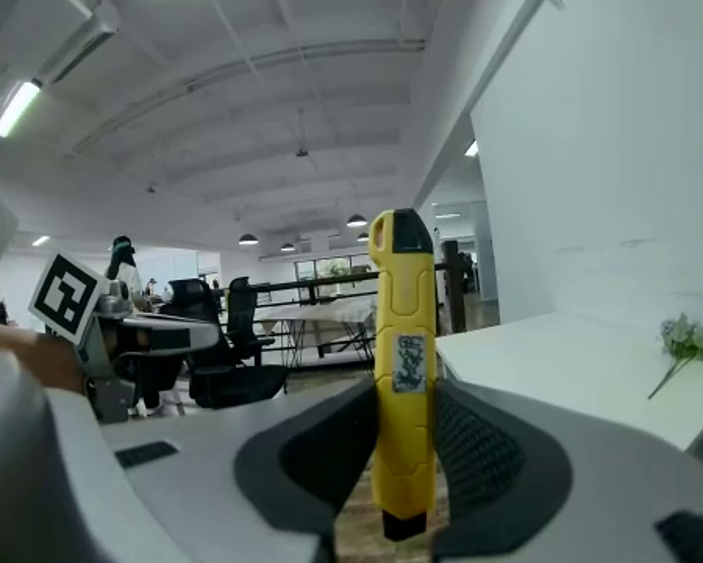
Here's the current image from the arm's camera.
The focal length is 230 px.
Does the small sticker located at 410,362 lie farther from the camera than pixel 492,371? Return a boolean.
Answer:
false
Work out whether pixel 250,182 or pixel 425,301 is the more distant one.
Answer:
pixel 250,182
Which one is farther, camera-wise: pixel 449,138 or pixel 541,196?
Answer:
pixel 449,138
Does pixel 222,102 sit beyond the 5 m mark from the camera? Return a boolean.
Answer:
false
How far is pixel 380,77 from me, looking through this camera?
Answer:
around 2.67 m
